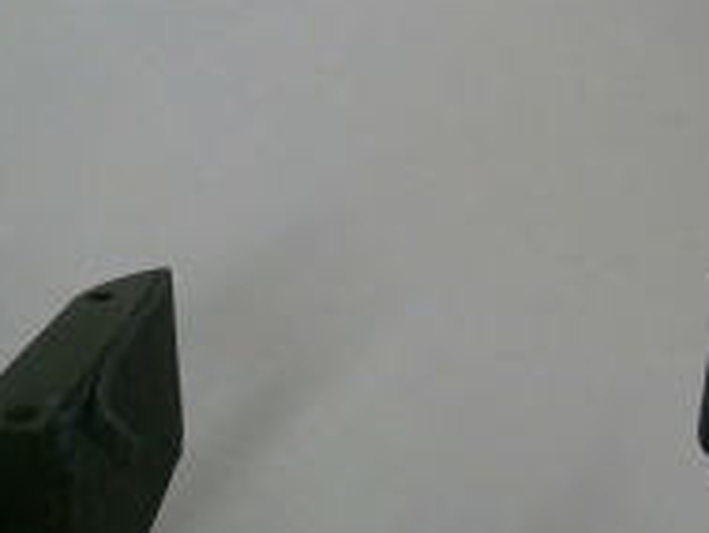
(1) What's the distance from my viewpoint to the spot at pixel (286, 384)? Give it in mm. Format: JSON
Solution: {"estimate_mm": 164}
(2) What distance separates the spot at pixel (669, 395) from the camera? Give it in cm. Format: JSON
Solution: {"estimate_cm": 20.1}
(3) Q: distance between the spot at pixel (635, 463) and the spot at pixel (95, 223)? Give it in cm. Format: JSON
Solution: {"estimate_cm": 13.2}
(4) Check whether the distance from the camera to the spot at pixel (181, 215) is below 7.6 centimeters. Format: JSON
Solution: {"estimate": false}
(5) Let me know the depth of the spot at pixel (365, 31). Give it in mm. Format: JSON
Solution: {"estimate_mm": 216}
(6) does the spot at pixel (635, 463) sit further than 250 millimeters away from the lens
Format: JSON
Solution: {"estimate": false}
